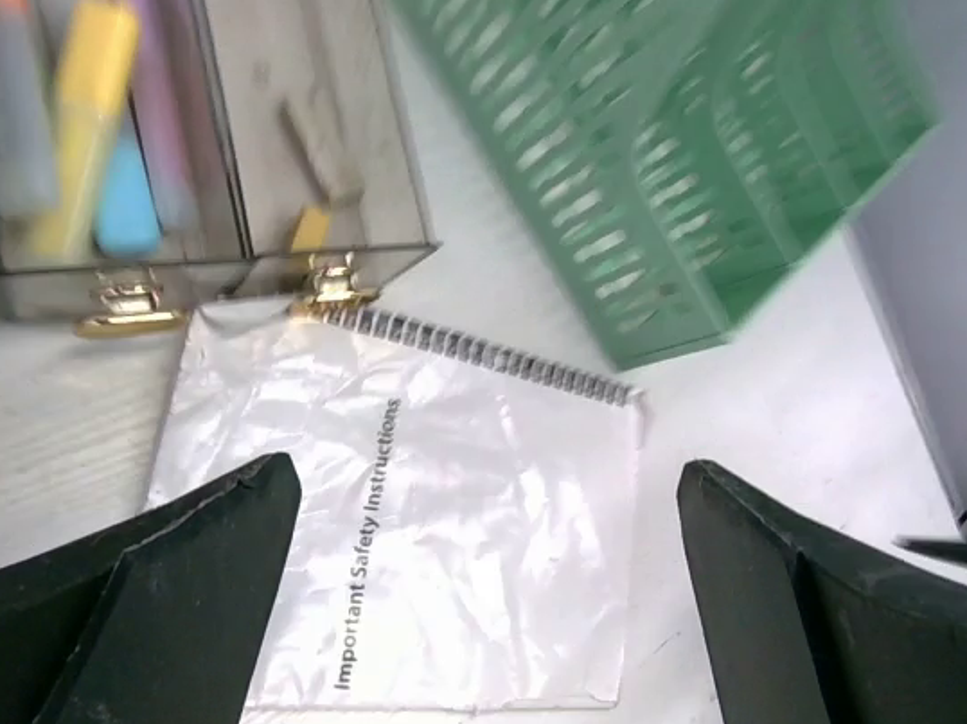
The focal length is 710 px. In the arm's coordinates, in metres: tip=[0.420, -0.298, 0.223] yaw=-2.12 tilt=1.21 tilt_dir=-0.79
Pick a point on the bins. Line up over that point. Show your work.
Bins: pixel (128, 137)
Going straight down, the gripper lands at: (261, 527)
Error right in the image ≈ -0.075 m
Error up in the image ≈ 0.148 m
Image right, in the arm's axes = (cos(yaw), sin(yaw)) = (cos(-2.12), sin(-2.12)) = (-0.522, -0.853)
Image up, in the arm's axes = (-sin(yaw), cos(yaw)) = (0.853, -0.522)
Move = error right * image right + error up * image up = -0.075 * (-0.522, -0.853) + 0.148 * (0.853, -0.522) = (0.165, -0.013) m
New position = tip + move = (0.420, -0.298) + (0.165, -0.013) = (0.585, -0.311) m
Distance to move = sqrt(0.165^2 + (-0.013)^2) = 0.166 m
Already lined up (within 0.02 m)? 0.166 >= 0.02, so no
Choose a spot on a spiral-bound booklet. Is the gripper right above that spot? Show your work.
Spiral-bound booklet: pixel (434, 532)
Going straight down, the gripper lands at: (261, 527)
Error right in the image ≈ 0.080 m
Error up in the image ≈ 0.001 m
Image right, in the arm's axes = (cos(yaw), sin(yaw)) = (cos(-2.12), sin(-2.12)) = (-0.522, -0.853)
Image up, in the arm's axes = (-sin(yaw), cos(yaw)) = (0.853, -0.522)
Move = error right * image right + error up * image up = 0.080 * (-0.522, -0.853) + 0.001 * (0.853, -0.522) = (-0.041, -0.069) m
New position = tip + move = (0.420, -0.298) + (-0.041, -0.069) = (0.379, -0.367) m
Distance to move = sqrt((-0.041)^2 + (-0.069)^2) = 0.080 m
Lined up (within 0.02 m)? 0.080 >= 0.02, so no
